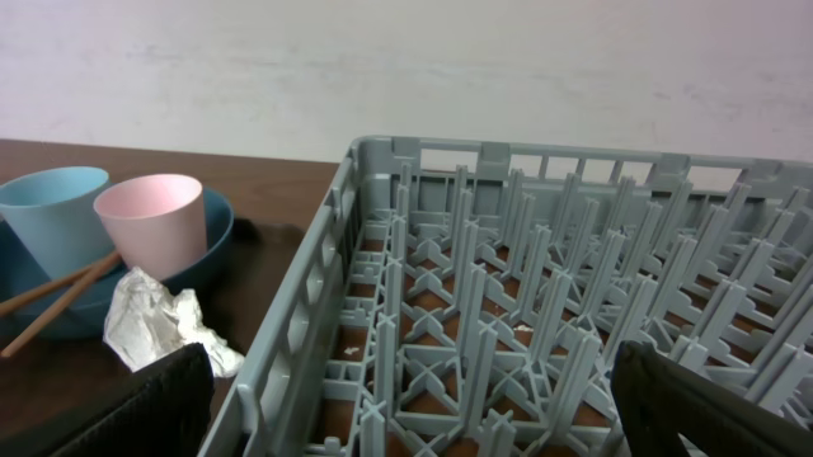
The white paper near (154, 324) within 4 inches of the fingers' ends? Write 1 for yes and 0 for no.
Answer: 0
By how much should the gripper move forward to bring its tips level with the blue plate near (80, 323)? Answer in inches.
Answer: about 6.1 inches
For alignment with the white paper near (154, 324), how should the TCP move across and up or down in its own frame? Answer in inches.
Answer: 6.6 inches left, 4.0 inches down
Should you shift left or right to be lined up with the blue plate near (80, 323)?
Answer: left
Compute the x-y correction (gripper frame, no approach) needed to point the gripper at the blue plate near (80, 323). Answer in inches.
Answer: 8.8 inches left, 4.2 inches down
